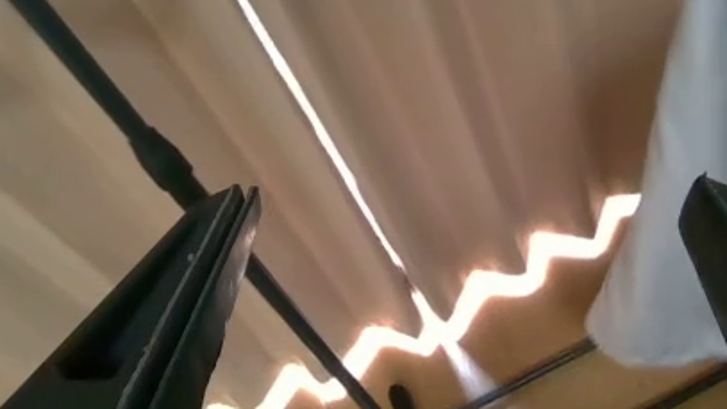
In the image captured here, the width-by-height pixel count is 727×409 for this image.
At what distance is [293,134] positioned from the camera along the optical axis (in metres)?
0.880

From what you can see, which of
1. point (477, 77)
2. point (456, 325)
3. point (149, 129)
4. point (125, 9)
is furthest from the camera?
point (456, 325)

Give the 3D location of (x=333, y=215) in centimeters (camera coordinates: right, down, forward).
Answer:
(-4.8, 1.8, 98.7)

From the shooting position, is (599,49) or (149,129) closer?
(149,129)

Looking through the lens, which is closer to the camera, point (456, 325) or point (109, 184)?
point (109, 184)

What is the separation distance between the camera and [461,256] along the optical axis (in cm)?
114.5

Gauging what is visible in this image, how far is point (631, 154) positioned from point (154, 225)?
2.811 ft

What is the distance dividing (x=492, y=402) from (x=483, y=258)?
11.51 inches

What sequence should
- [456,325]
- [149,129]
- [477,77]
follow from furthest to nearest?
[456,325], [477,77], [149,129]

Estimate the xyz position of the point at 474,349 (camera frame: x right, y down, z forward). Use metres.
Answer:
(0.238, 0.309, 1.222)

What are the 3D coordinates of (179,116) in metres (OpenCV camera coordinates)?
(-0.244, -0.117, 0.818)

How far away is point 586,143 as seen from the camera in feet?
3.395

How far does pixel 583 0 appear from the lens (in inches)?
33.17

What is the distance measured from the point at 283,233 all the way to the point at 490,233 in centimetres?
39.8

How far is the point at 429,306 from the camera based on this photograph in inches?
47.84

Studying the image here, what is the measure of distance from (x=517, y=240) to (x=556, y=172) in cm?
17.1

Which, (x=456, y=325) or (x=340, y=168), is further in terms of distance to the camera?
(x=456, y=325)

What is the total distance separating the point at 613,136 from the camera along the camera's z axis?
3.429 ft

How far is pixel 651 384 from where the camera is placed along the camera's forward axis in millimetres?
1037

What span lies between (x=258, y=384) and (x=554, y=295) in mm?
679

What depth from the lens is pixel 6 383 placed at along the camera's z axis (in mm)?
1049

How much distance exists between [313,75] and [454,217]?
38.8 cm

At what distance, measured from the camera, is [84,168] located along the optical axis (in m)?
0.824
